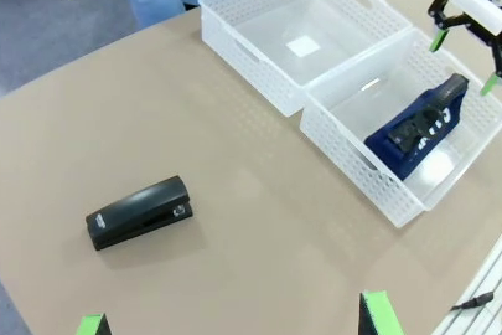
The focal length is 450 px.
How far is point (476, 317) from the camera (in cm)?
63.0
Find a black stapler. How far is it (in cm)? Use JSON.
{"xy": [159, 205], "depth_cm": 47.9}
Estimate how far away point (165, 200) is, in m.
0.48
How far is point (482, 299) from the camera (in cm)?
62.9
